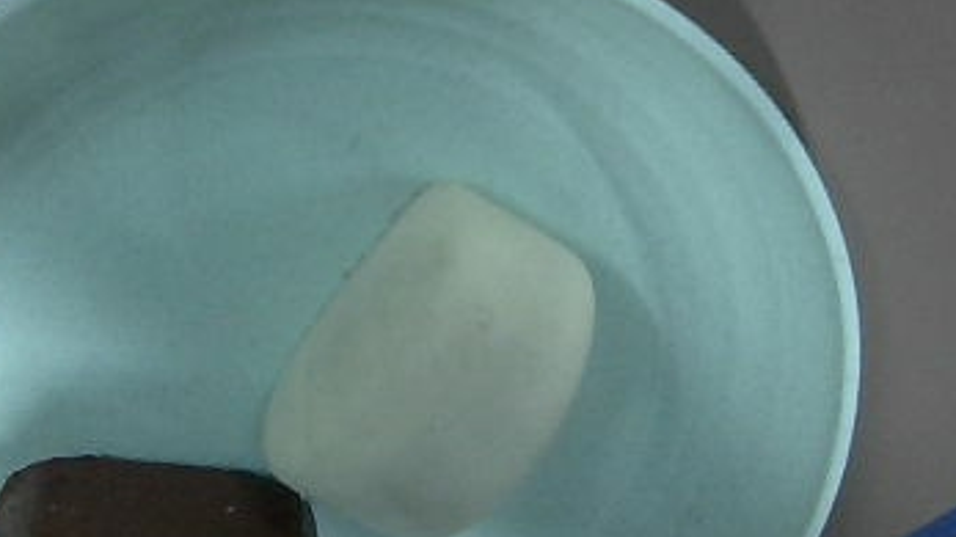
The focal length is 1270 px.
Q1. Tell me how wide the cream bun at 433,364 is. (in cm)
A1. I'd estimate 4.8 cm.

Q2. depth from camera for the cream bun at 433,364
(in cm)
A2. 23.1 cm or so.

